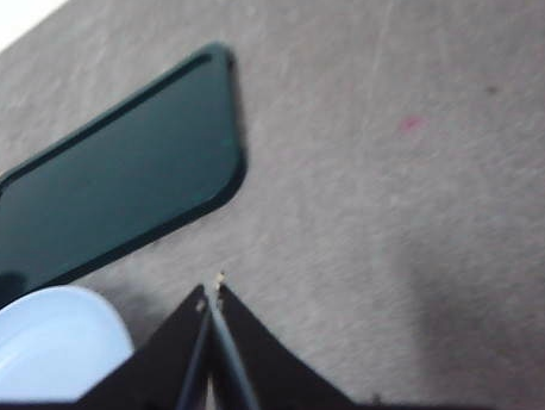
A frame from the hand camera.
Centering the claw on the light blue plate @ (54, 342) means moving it 9cm to the left and 12cm down.
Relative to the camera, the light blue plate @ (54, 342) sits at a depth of 32cm.
